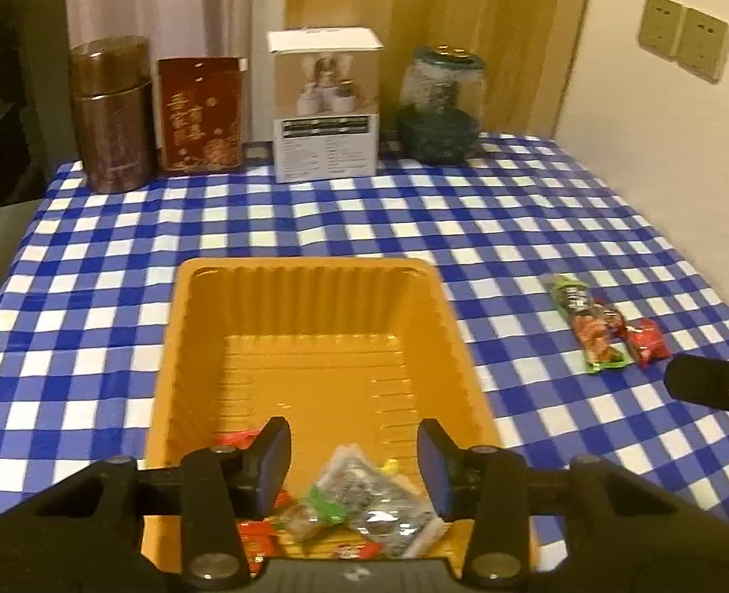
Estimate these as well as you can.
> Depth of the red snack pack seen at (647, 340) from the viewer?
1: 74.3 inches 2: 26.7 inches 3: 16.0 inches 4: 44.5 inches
3: 16.0 inches
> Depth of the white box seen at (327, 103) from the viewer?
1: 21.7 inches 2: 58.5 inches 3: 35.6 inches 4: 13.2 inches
1: 21.7 inches
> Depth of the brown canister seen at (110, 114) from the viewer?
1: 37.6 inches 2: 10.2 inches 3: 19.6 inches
3: 19.6 inches
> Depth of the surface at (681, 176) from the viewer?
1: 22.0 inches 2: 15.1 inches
1: 22.0 inches
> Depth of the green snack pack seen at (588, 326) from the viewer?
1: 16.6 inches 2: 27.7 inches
1: 16.6 inches
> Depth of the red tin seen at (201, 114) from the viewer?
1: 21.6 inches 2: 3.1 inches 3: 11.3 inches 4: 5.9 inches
1: 21.6 inches
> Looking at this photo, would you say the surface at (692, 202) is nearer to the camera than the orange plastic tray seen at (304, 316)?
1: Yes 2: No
2: No
